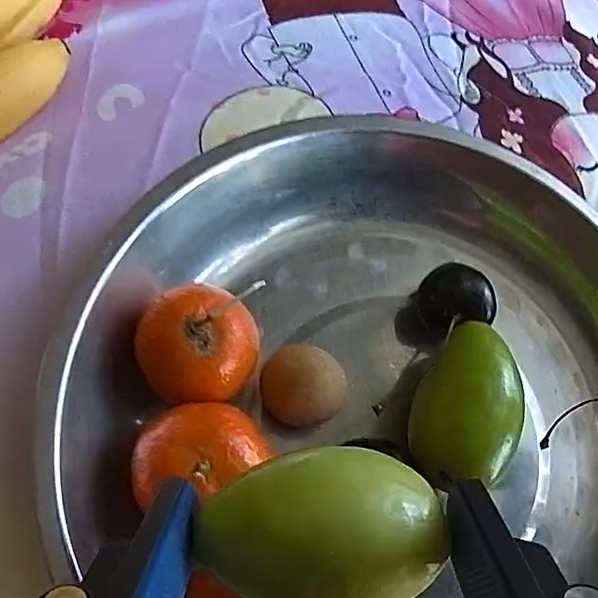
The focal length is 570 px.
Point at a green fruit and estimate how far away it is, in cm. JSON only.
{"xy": [328, 530], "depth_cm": 10.1}
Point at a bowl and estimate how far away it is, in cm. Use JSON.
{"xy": [338, 210], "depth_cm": 20.9}
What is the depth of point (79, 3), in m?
0.230
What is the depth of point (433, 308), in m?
0.193
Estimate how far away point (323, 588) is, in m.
0.101
